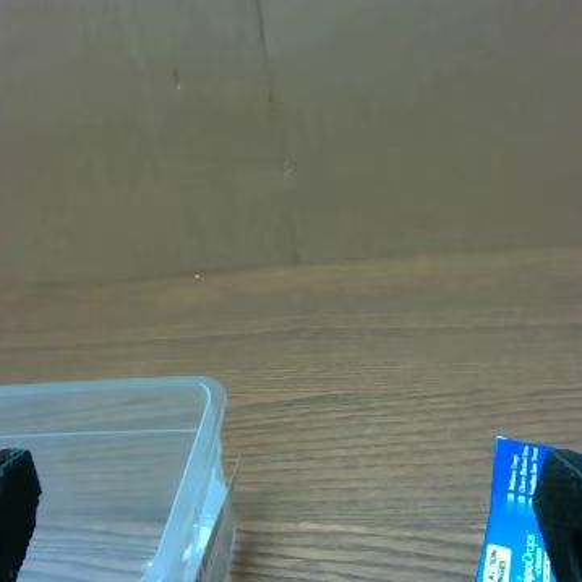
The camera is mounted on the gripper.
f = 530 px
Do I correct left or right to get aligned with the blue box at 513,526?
Right, no doubt.
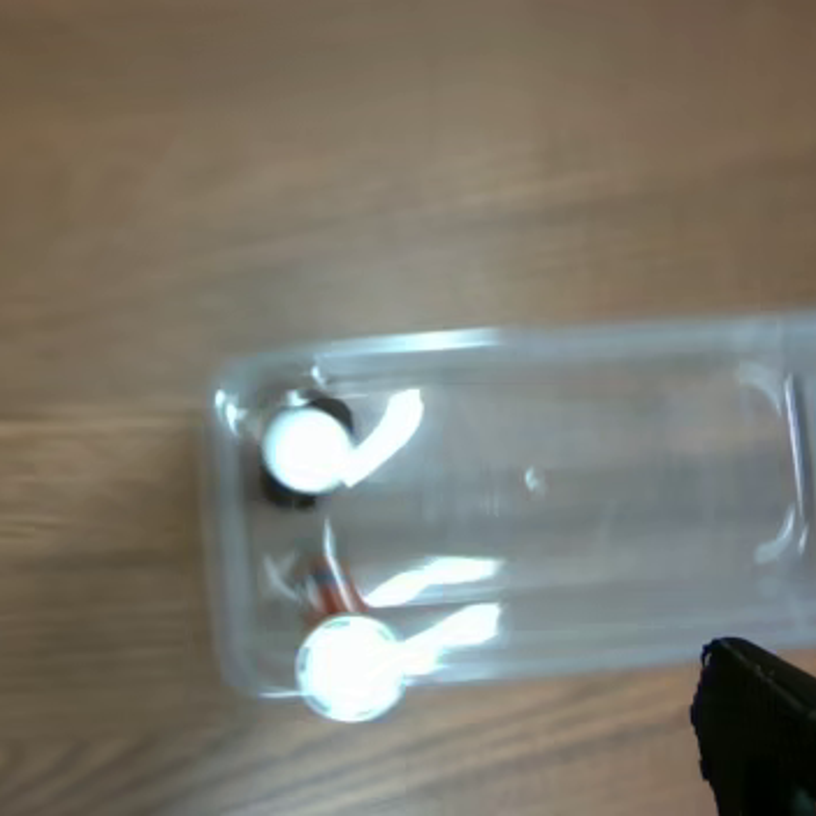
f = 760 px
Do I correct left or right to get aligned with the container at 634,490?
Right, no doubt.
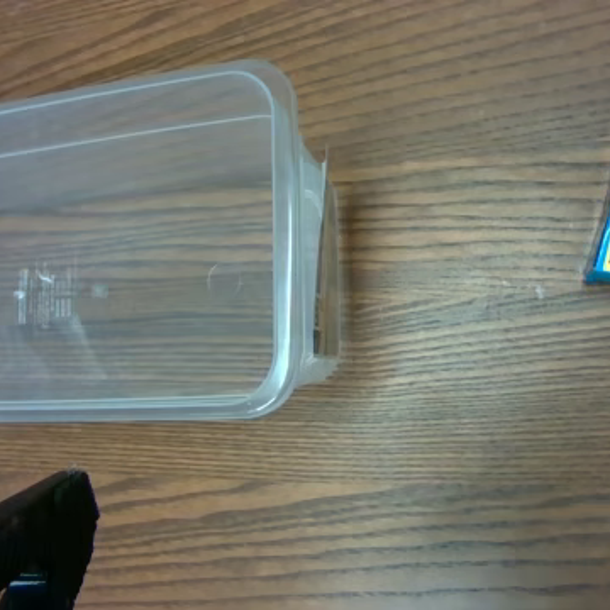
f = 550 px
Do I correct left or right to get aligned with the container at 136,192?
Left, no doubt.
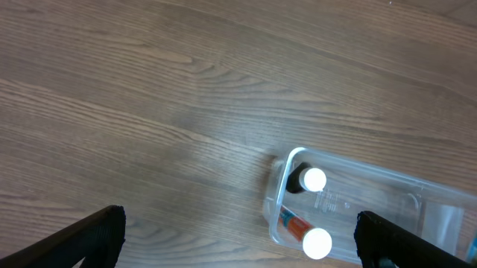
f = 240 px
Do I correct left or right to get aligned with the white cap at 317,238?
Right, no doubt.
